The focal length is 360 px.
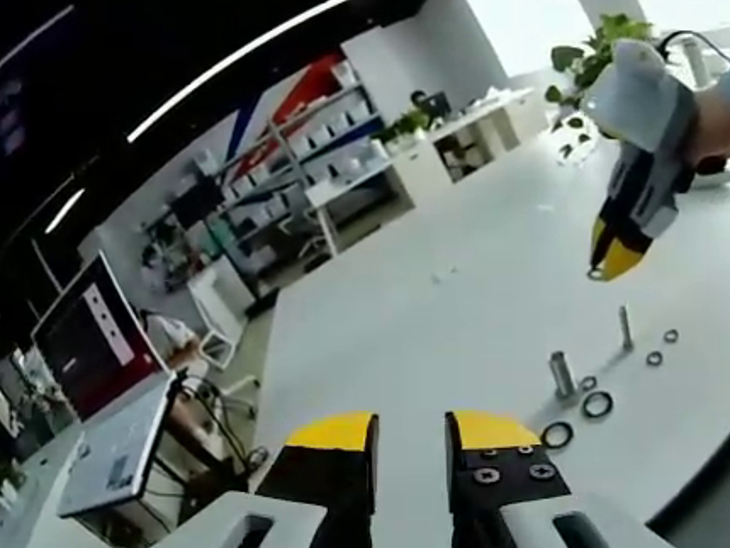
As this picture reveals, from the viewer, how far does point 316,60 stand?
15.476 feet

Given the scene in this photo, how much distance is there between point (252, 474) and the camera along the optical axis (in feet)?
1.660

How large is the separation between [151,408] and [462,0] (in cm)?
462.2

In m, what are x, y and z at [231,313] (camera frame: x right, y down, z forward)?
(-1.420, 0.423, 3.628)

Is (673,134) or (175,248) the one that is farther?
(175,248)

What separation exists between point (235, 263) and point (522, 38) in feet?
13.785

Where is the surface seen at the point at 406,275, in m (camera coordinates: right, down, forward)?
(0.096, 0.004, 0.831)

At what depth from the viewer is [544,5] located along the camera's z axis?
7.652 feet

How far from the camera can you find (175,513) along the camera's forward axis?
1.425m

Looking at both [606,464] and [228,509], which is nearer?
[228,509]

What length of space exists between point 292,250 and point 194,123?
100.47 inches

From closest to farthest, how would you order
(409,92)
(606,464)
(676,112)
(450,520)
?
(676,112)
(606,464)
(450,520)
(409,92)

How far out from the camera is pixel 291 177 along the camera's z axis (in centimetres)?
521.3

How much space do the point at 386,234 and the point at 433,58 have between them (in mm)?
4642

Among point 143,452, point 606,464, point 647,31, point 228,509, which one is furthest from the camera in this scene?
point 647,31

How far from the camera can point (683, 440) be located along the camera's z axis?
198 mm

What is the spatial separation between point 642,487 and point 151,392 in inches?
27.11

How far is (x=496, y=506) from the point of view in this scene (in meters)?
0.063

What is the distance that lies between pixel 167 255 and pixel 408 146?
151.95 inches

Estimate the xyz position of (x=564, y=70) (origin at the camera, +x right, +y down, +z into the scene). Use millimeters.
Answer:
(533, -555, 752)

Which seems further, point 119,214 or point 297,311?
point 119,214

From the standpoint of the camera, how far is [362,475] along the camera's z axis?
78 mm

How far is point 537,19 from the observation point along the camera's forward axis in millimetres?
2534
